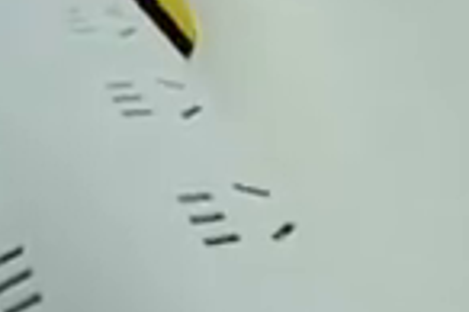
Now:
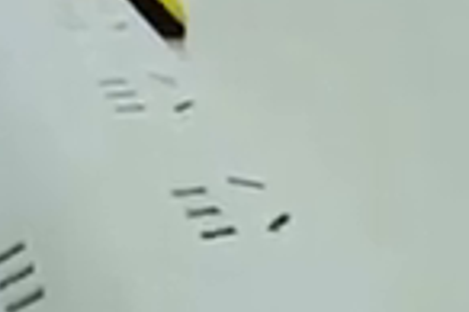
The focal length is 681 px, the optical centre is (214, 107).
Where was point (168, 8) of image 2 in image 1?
[175, 18]
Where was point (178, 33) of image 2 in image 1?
[187, 45]
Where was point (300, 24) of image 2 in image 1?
[324, 69]
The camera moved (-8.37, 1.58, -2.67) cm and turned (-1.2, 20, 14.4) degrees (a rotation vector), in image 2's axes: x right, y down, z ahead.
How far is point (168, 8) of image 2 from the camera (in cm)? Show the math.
Same point in image 1: (175, 18)
Lens distortion: small
Corrected for the turn = (175, 18) rotated by (1.2, -20, -14.4) degrees = (-103, 40)
Parallax in x = -103 − 168 = -271 px
Pixels from centre = -103 − 214 = -317 px
Depth = (focal length × move right − pixels from centre × move ahead) / parallax = (681 × (-8.37) − (-317) × (-2.67)) / (-271) = (-5699.97 − 846.39) / (-271) = -6546.36 / (-271) = 24.2 cm
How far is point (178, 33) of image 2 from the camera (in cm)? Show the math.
Same point in image 1: (187, 45)
Lens distortion: small
Corrected for the turn = (187, 45) rotated by (1.2, -20, -14.4) degrees = (-81, 66)
Parallax in x = -81 − 178 = -259 px
Pixels from centre = -81 − 214 = -295 px
Depth = (focal length × move right − pixels from centre × move ahead) / parallax = (681 × (-8.37) − (-295) × (-2.67)) / (-259) = (-5699.97 − 787.65) / (-259) = -6487.62 / (-259) = 25.0 cm
